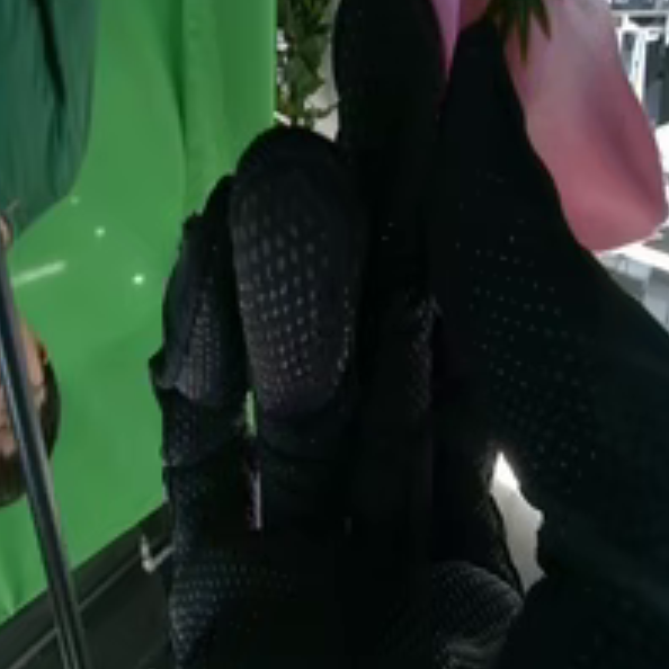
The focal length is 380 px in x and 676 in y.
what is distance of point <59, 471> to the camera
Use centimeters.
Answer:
118.3 centimeters
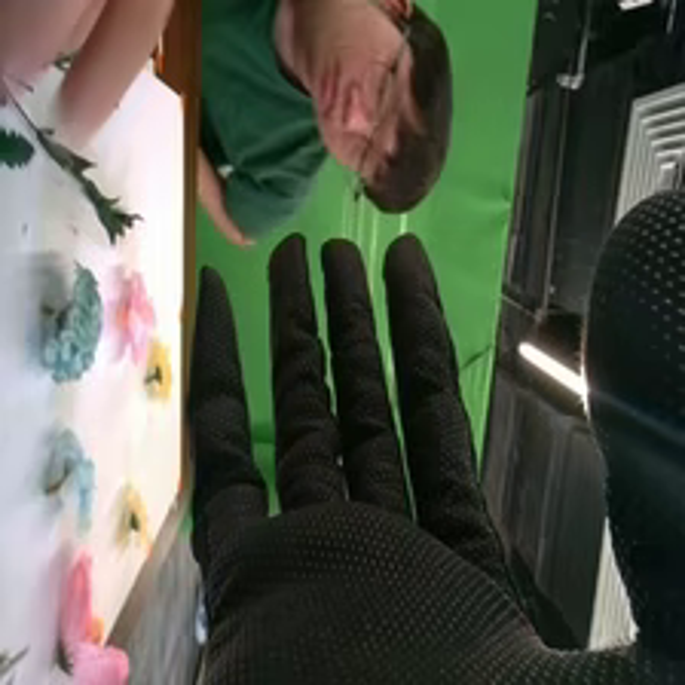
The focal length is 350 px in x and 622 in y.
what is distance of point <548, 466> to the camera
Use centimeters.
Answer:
229.8 centimeters
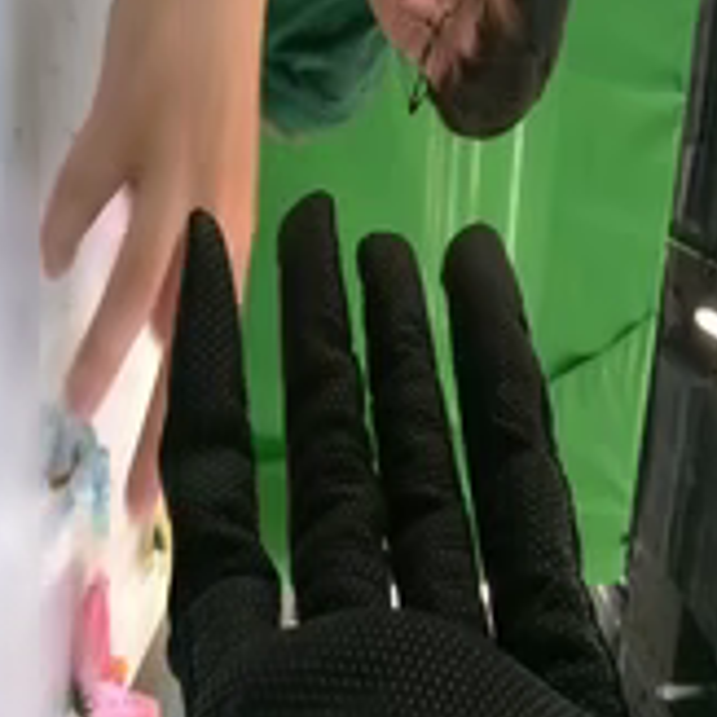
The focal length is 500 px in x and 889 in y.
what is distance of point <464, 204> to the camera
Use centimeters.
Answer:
142.1 centimeters
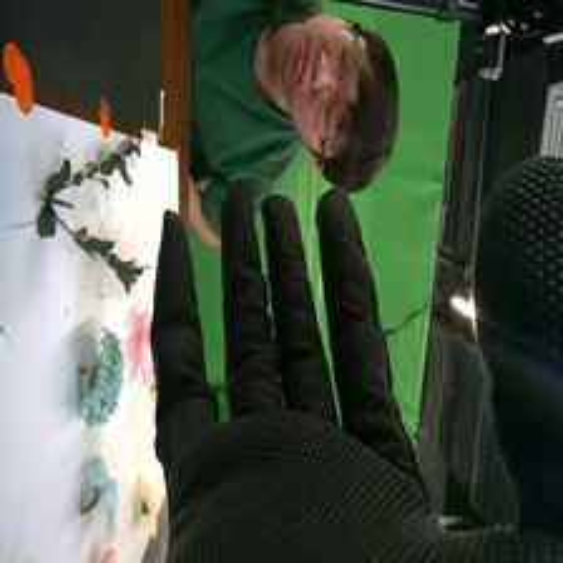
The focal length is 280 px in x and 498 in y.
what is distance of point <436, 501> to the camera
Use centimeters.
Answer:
262.4 centimeters
